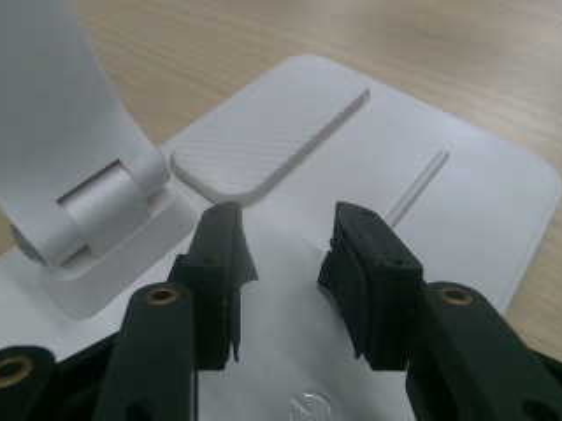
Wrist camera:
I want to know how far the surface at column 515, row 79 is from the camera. About 8.1in from the camera.
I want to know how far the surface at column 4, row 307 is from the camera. About 3.9in from the camera.
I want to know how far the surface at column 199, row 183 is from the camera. About 5.0in from the camera.
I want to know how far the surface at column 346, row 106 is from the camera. About 6.0in from the camera.
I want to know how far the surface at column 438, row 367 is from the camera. About 2.4in from the camera.
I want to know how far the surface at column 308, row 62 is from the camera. About 6.8in from the camera.
